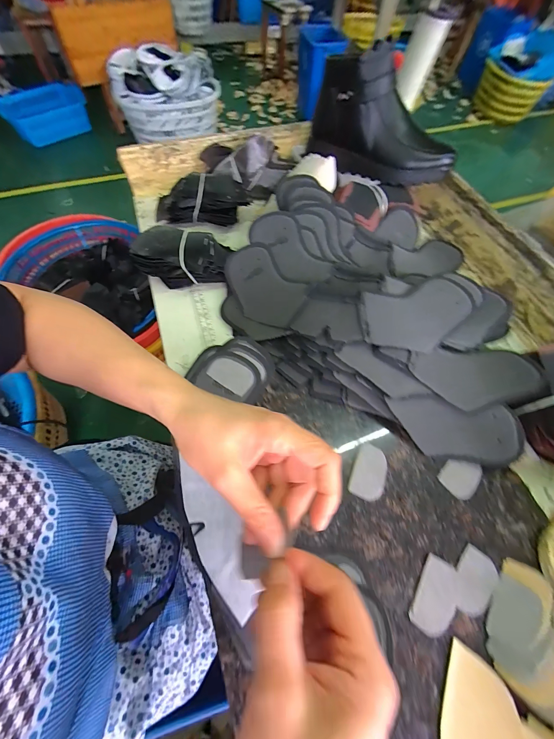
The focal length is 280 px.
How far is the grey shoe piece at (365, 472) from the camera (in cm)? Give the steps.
Edge pixels: (376, 447), (362, 499)
True size: about 6.1 cm
Size in pixels = sqrt((376 - 362)^2 + (499 - 447)^2) = 54 px
Distance = focal length * true size / size in pixels = 280 * 6.1 / 54 = 31.6 cm
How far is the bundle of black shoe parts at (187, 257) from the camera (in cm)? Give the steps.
Edge pixels: (129, 250), (224, 267)
True size: about 15.4 cm
Size in pixels = sqrt((224 - 129)^2 + (267 - 250)^2) = 97 px
Distance = focal length * true size / size in pixels = 280 * 15.4 / 97 = 44.5 cm
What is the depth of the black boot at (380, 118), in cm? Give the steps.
Edge pixels: (306, 150), (455, 150)
True size: about 24.2 cm
Size in pixels = 455 - 306 = 149 px
Distance = focal length * true size / size in pixels = 280 * 24.2 / 149 = 45.5 cm
